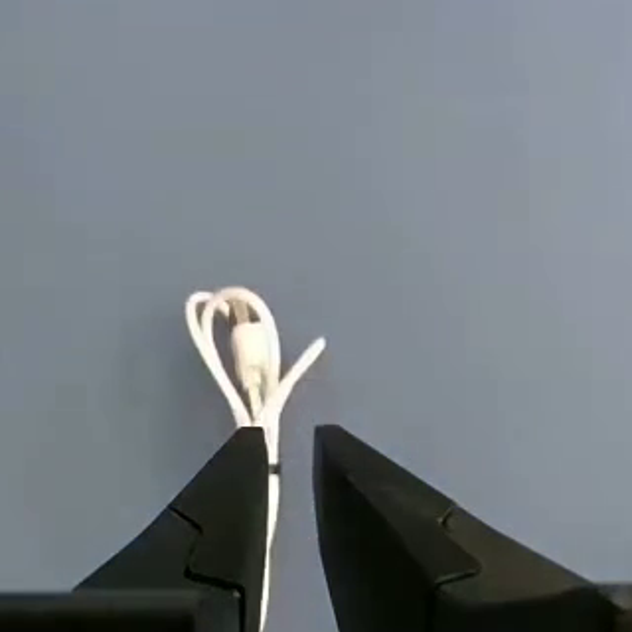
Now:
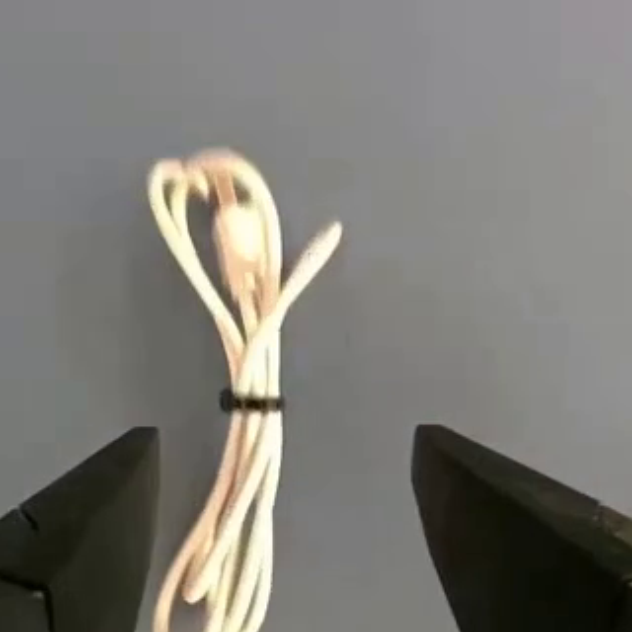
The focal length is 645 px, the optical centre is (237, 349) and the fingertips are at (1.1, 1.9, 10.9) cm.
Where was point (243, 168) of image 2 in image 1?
[254, 300]
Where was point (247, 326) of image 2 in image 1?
[254, 409]
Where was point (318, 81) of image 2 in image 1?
[310, 237]
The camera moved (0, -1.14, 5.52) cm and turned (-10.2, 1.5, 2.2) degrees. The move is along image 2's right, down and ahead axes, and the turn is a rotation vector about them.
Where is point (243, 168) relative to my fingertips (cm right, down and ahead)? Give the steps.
In image 1: (254, 300)
Lens distortion: small, but the point shifts too little to triangulate reliably
Estimated depth ≈ 16.2 cm
Right of the camera = (x - centre x) · depth / focal length = (243 - 237) · 16.2 / 645 = 0.2 cm
Down from the camera = (y - centre y) · depth / focal length = (168 - 349) · 16.2 / 645 = -4.5 cm
From the fingertips = (right, down, depth) - fingertips = (0.2, -4.5, 16.2) - (1.1, 1.9, 10.9) = (-0.9, -6.4, 5.3) cm
Would the fingertips close on that exact spot? no
